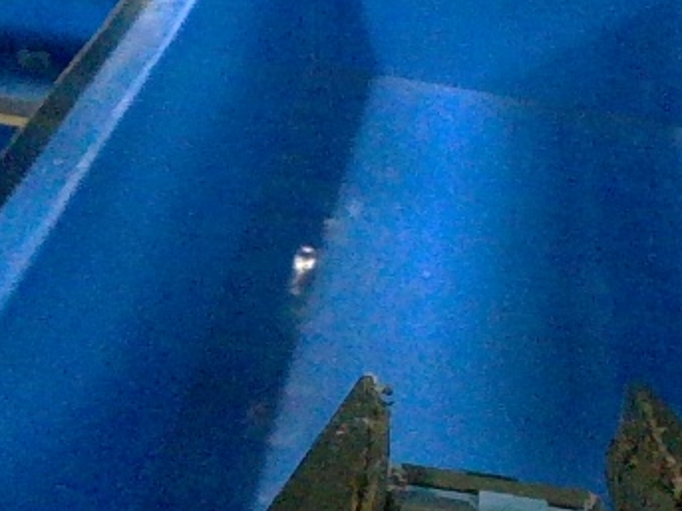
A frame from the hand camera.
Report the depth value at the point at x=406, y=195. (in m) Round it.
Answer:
around 0.51 m
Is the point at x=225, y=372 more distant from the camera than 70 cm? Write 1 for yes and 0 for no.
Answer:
0
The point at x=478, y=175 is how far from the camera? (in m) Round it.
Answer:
around 0.53 m
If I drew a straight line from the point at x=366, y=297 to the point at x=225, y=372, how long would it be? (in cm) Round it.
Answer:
around 9 cm
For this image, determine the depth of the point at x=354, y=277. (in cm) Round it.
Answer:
around 47 cm
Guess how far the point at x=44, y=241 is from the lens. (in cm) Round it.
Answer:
around 24 cm
